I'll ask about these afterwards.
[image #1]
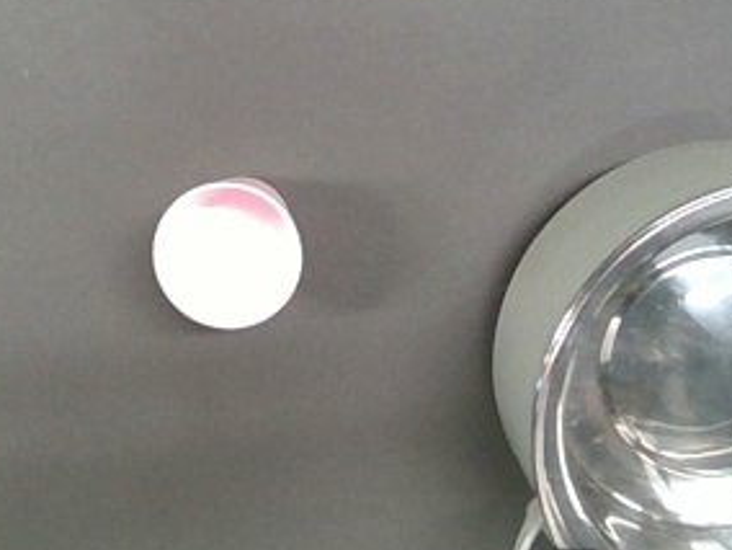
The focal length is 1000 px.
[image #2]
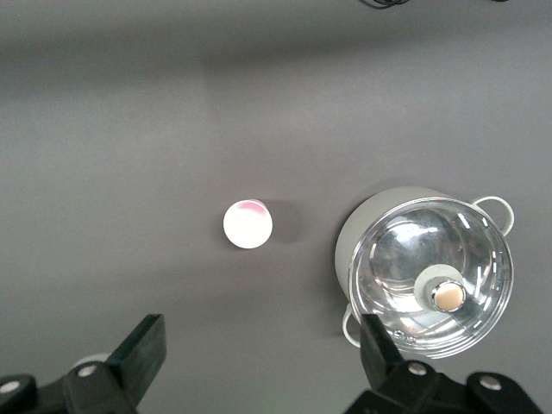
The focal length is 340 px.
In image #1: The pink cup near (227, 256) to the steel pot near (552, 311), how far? About 16.5 cm.
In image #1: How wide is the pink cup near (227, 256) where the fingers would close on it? About 7.7 cm.
